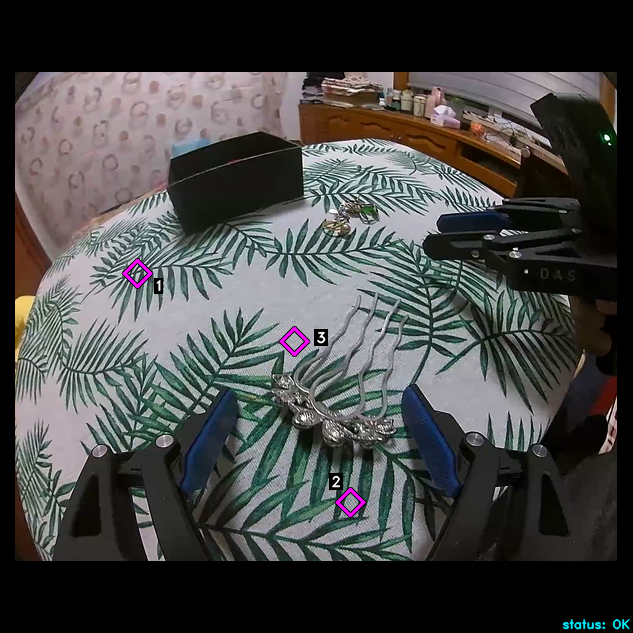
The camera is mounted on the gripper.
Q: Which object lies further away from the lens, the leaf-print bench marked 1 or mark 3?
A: The leaf-print bench marked 1
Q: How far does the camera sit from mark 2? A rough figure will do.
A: About 9 centimeters
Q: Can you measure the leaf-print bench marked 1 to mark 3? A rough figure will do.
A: About 17 centimeters
